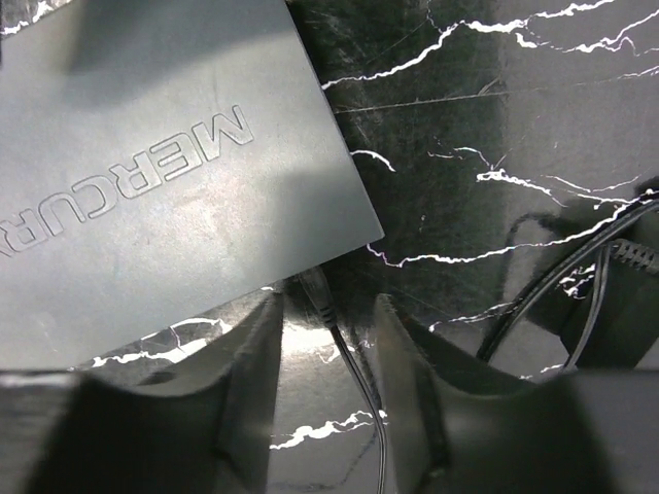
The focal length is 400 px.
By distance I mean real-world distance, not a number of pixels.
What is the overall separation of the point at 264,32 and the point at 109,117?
0.053m

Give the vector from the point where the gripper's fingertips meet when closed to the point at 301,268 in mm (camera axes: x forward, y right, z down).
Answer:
(-19, -9, -14)

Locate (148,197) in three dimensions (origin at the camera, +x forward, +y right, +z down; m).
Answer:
(0.126, -0.058, -0.017)

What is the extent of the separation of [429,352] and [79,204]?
116 mm

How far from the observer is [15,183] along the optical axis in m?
0.127

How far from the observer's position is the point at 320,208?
0.411ft

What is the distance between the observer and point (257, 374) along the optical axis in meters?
0.093

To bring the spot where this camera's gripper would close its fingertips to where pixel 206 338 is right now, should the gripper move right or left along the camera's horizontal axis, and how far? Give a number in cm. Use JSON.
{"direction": "left", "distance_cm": 5.1}

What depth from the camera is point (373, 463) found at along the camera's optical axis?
180 mm

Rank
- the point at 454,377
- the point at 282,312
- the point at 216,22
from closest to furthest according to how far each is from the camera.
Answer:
the point at 454,377 < the point at 216,22 < the point at 282,312

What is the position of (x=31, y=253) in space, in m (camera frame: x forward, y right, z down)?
(0.133, -0.101, 0.001)

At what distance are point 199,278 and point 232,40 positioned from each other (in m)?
0.073

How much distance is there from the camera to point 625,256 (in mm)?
124

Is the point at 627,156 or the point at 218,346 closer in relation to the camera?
the point at 218,346

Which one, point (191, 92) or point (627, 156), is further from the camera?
point (627, 156)

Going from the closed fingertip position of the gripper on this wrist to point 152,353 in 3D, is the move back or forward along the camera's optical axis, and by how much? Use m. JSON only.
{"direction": "forward", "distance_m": 0.020}

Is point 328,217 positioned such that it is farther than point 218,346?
Yes

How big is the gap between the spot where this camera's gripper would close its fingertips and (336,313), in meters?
0.014

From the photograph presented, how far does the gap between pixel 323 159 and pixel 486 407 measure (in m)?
0.092

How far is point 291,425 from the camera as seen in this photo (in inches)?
6.93

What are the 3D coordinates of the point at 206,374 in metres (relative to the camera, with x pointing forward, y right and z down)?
(0.079, -0.025, 0.024)

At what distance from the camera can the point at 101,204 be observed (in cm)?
12.8

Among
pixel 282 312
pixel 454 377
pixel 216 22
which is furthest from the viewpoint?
pixel 282 312

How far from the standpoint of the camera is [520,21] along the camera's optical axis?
13.2 cm

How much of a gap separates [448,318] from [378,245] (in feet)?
0.135

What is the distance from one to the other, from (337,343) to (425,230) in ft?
0.189

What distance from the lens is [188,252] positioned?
0.429 ft
